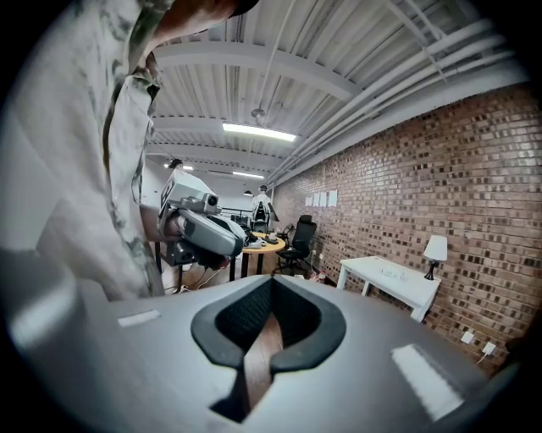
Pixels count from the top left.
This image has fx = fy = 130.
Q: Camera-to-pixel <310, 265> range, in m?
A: 2.26 metres
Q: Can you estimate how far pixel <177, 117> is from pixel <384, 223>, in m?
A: 3.63 metres
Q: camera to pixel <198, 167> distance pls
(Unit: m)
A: 4.06 metres
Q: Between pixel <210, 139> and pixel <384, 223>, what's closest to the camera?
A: pixel <384, 223>
